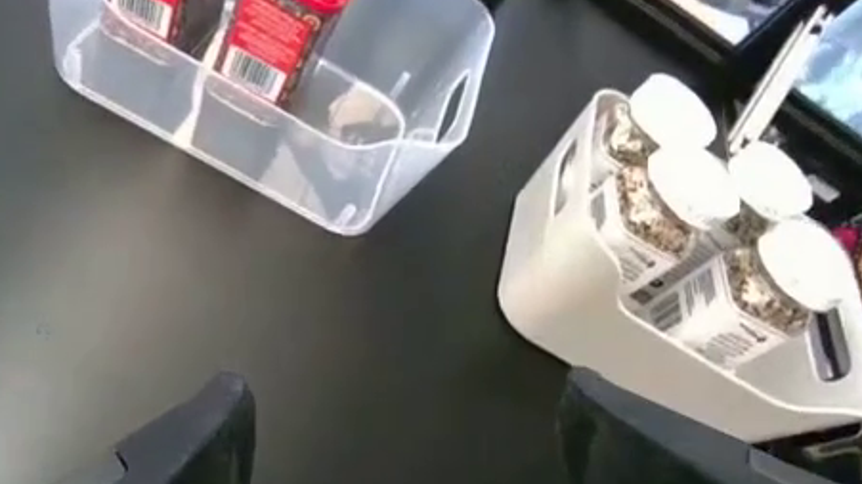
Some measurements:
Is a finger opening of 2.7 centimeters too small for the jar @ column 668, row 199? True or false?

true

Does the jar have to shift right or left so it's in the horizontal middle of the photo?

left

